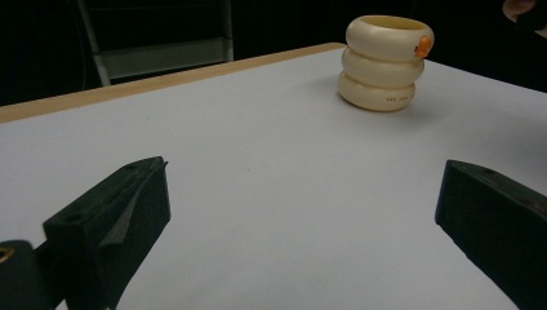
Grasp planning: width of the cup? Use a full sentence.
In reality, the cup is 3.8 inches wide.
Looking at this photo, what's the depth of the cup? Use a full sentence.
The estimated depth of the cup from the camera is 12.1 inches.
